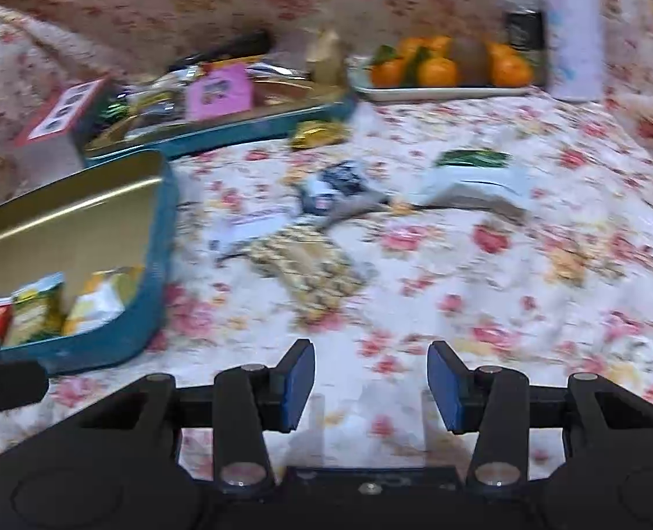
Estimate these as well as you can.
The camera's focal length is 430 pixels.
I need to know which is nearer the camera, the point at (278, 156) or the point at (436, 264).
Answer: the point at (436, 264)
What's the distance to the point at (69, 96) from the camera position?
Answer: roughly 472mm
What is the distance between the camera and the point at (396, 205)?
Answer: roughly 301mm
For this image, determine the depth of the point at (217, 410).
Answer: roughly 78mm
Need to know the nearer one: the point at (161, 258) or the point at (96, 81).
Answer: the point at (161, 258)
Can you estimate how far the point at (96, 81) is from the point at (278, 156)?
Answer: roughly 318mm
